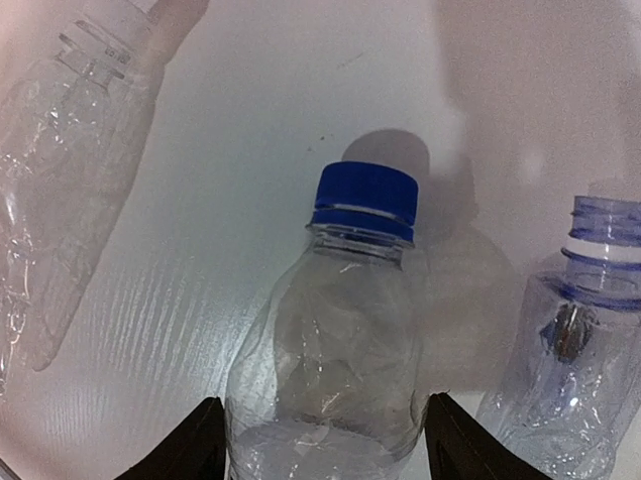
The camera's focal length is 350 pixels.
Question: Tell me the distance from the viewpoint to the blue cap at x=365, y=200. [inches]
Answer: 3.8

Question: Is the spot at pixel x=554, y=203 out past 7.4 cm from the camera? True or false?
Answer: True

